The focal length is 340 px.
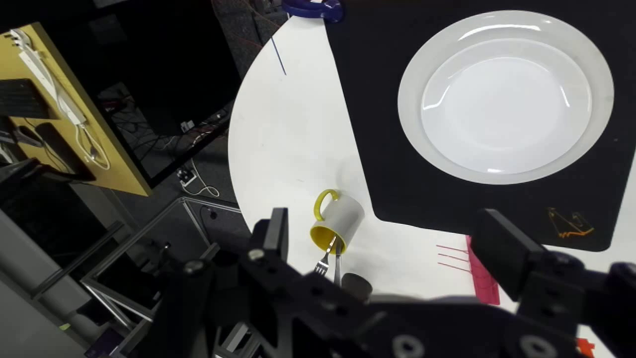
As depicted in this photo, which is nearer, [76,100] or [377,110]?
[377,110]

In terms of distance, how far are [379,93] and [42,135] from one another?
143.9 centimetres

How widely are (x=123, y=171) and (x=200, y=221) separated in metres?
1.79

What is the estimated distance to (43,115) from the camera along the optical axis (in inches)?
47.07

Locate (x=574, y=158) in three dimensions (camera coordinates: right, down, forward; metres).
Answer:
(0.325, -0.025, 0.423)

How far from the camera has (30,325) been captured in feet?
10.84

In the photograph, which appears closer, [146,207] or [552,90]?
[552,90]

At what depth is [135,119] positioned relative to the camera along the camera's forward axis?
7.745ft

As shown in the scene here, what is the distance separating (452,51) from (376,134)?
18.8 cm

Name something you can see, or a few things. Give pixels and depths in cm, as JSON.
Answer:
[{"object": "larger white plate", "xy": [446, 44], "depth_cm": 42.0}]

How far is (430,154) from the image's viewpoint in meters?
0.52

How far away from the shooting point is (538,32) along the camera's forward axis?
1.198ft

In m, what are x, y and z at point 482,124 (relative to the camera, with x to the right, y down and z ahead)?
(0.232, -0.075, 0.467)

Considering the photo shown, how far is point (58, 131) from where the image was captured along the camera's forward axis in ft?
4.17

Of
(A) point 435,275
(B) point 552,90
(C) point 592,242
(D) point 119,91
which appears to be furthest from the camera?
(D) point 119,91

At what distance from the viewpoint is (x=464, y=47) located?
0.41 metres

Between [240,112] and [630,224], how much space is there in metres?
0.67

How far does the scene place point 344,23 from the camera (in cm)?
48.7
